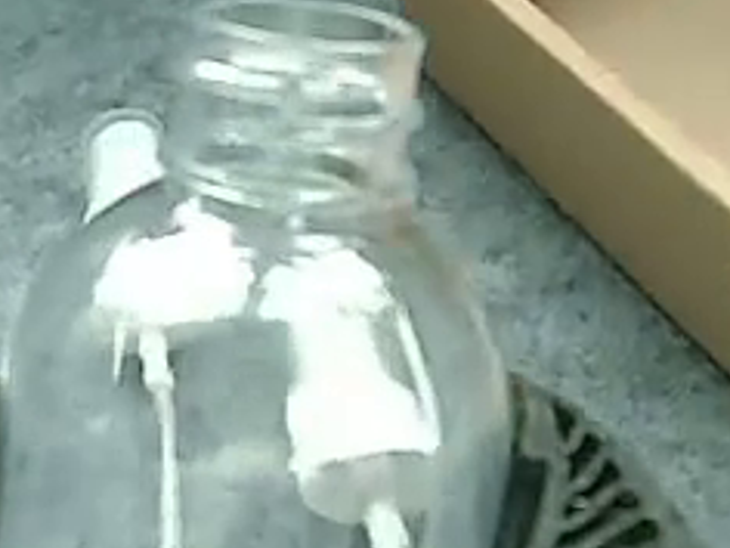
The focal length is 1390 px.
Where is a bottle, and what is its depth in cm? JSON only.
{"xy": [258, 410], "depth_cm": 10.3}
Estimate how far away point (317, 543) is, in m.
0.104
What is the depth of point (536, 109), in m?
0.237
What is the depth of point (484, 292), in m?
0.244
